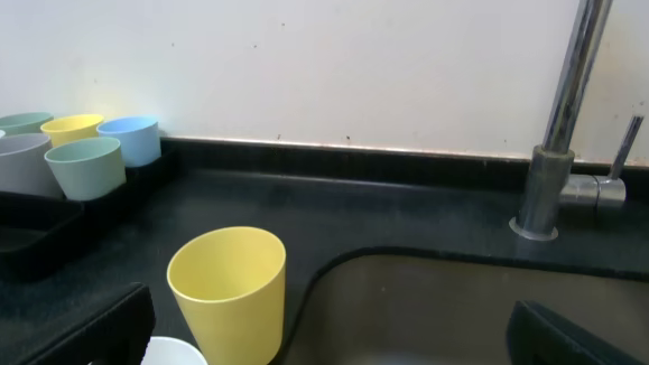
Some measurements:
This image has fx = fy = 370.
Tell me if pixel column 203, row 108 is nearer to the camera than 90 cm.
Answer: Yes.
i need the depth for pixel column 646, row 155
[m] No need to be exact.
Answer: Roughly 0.44 m from the viewpoint.
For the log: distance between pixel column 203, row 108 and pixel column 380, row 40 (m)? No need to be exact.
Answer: About 0.28 m.
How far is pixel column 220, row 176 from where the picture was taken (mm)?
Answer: 539 mm or so.
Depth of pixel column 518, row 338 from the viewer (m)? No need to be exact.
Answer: 0.09 m, roughly.
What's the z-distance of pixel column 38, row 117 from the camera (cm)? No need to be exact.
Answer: 59 cm from the camera.
